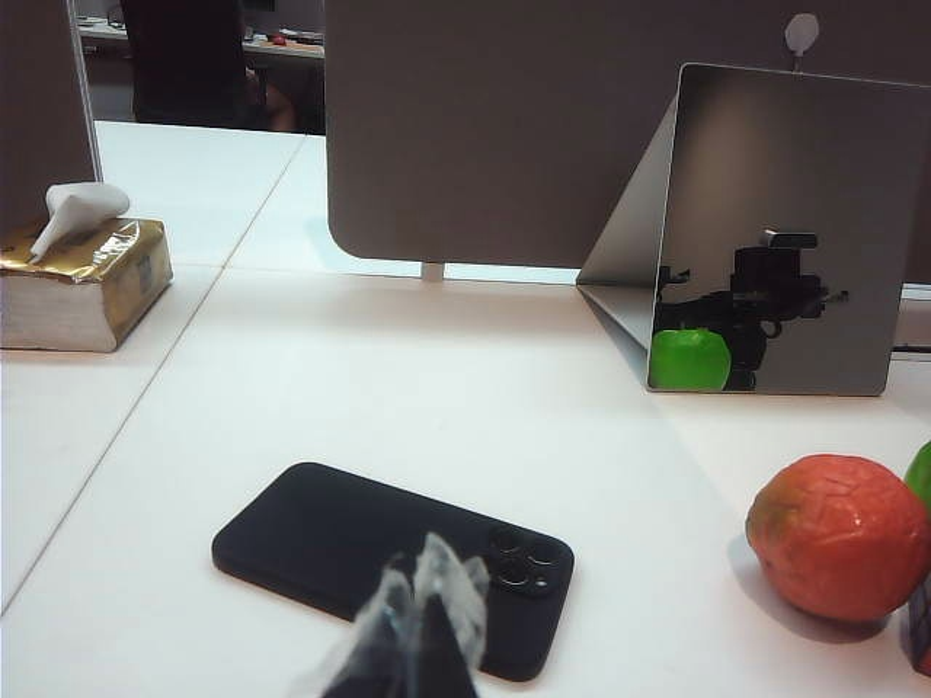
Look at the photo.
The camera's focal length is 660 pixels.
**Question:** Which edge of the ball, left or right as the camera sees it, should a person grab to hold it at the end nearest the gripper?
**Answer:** left

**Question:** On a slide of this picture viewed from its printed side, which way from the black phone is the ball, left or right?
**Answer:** right

